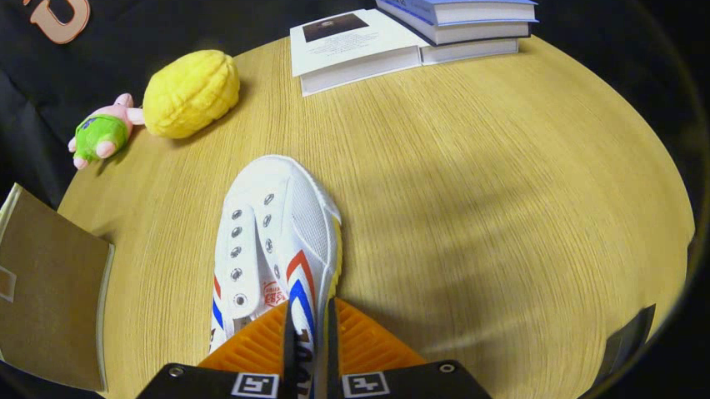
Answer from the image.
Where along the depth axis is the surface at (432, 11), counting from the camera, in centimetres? About 23.1 centimetres from the camera.
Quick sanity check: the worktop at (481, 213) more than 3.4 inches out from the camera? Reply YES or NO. YES
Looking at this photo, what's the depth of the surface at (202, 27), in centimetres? Estimated at 49.3 centimetres.
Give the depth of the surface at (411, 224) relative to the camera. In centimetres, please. Depth: 19.9 centimetres.
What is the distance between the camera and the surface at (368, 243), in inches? I'd estimate 7.8 inches.
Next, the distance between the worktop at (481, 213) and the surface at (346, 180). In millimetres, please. approx 117 millimetres
